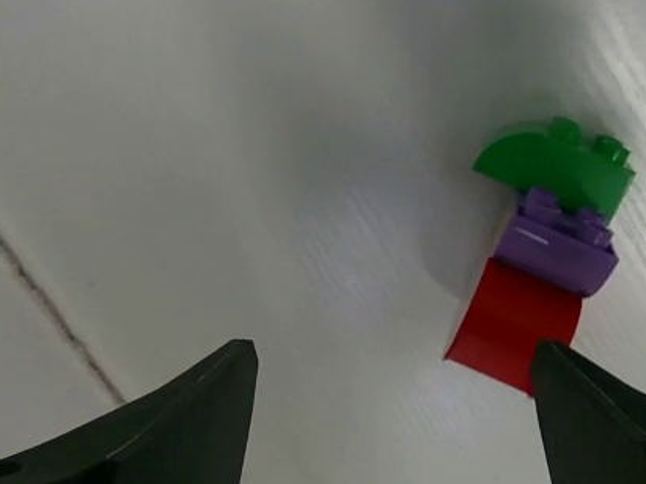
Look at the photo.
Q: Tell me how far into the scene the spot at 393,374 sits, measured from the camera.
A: Approx. 10.2 inches.
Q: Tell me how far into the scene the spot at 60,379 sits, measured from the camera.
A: Approx. 12.2 inches.
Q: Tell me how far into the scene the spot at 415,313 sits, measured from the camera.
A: Approx. 9.7 inches.
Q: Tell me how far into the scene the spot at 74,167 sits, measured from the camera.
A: Approx. 10.9 inches.
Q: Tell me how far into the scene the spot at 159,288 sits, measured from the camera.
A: Approx. 11.1 inches.
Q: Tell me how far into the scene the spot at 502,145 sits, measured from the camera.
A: Approx. 7.5 inches.
